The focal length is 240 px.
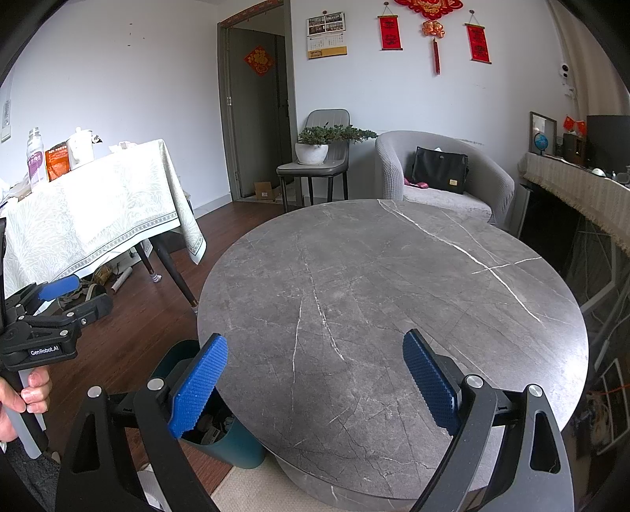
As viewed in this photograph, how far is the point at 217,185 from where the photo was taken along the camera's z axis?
2.21 meters

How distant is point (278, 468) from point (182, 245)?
5.023ft

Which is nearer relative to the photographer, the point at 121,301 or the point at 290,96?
the point at 121,301

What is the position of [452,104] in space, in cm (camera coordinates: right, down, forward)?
(89.8, -105.0, 111.9)

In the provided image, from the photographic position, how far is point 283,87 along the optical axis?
2256mm

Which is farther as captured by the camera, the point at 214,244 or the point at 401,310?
the point at 214,244

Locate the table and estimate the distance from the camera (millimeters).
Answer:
(394,284), 235 millimeters

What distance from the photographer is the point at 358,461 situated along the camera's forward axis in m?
0.10

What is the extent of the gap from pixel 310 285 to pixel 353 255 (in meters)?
0.08

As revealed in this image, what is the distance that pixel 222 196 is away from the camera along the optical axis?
2304 millimetres

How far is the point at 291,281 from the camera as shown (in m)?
0.25

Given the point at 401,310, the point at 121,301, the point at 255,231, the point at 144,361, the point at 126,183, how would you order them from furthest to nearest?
the point at 121,301 > the point at 144,361 > the point at 126,183 > the point at 255,231 > the point at 401,310

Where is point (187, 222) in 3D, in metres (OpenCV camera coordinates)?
(-0.400, -0.138, 0.684)

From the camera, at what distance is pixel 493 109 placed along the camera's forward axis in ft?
3.24

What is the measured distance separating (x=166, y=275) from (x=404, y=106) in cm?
186.0

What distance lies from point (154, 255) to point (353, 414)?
5.958 feet

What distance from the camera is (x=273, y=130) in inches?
95.37

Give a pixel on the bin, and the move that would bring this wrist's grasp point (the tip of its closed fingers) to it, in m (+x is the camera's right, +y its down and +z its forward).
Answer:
[232,445], offset (-0.143, 0.277, 0.190)

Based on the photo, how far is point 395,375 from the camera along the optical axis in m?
0.15
